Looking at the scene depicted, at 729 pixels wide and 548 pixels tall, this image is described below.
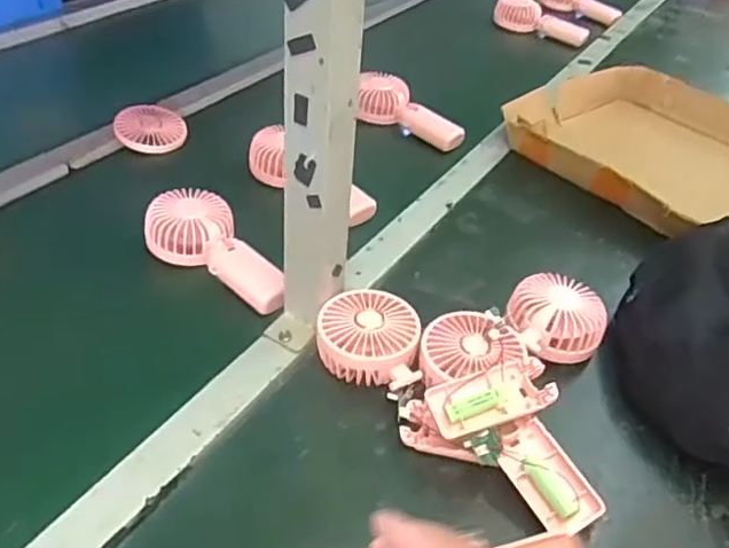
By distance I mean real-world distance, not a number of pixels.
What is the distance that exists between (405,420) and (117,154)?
543 millimetres

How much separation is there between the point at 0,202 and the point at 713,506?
0.762 metres

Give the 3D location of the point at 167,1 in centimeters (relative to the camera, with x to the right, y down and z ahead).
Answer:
(-38.4, -53.2, 130.2)

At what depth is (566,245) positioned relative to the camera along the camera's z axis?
757 mm

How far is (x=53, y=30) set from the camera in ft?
3.908

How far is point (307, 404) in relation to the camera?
0.552m

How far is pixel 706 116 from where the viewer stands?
996mm

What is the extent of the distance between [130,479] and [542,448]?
0.996 feet

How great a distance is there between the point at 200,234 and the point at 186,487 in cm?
27.6

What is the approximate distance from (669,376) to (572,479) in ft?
0.450

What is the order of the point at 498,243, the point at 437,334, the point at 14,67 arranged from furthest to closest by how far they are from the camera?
1. the point at 14,67
2. the point at 498,243
3. the point at 437,334

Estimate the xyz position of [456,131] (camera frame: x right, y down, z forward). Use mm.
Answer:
(129, -199, 930)

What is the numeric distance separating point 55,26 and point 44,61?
0.212 ft

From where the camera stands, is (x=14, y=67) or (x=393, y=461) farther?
(x=14, y=67)

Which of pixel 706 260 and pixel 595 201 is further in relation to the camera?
pixel 595 201

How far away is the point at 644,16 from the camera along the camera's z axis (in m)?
1.441

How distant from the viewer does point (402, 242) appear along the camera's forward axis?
73.2 cm

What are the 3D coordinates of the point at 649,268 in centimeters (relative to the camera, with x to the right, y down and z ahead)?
(27.4, -0.5, 64.2)

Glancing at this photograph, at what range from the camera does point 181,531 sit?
46.3cm

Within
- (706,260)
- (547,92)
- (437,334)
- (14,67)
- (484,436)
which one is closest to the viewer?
(484,436)

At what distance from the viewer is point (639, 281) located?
63.8 centimetres

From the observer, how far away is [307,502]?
491mm
